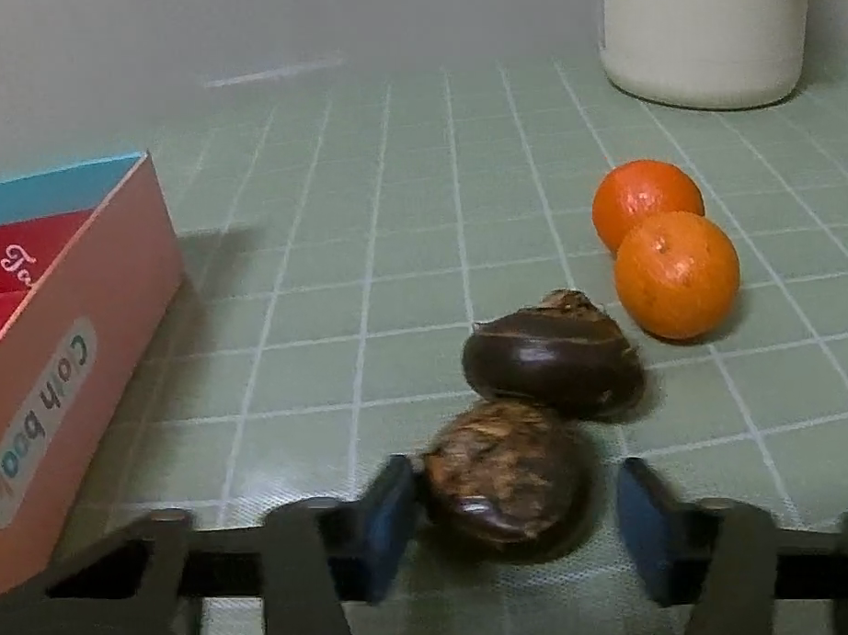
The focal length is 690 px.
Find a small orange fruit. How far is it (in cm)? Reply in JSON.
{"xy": [674, 260], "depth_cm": 20.3}
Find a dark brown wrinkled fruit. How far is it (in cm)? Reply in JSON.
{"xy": [562, 356], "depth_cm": 17.4}
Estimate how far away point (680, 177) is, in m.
0.24
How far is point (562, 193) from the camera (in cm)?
31.4
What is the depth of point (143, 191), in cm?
23.6
